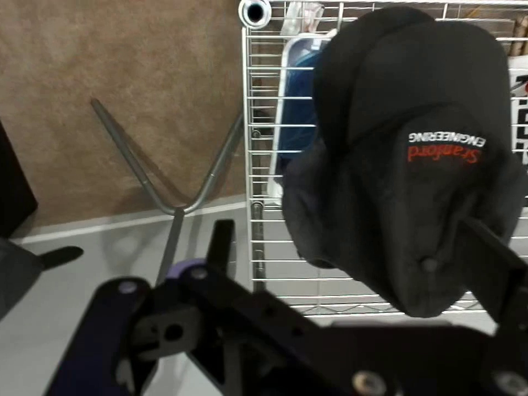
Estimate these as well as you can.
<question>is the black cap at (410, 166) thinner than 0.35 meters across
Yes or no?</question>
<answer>Yes.</answer>
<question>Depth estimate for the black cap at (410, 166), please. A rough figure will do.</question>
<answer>The depth is 14 inches.</answer>
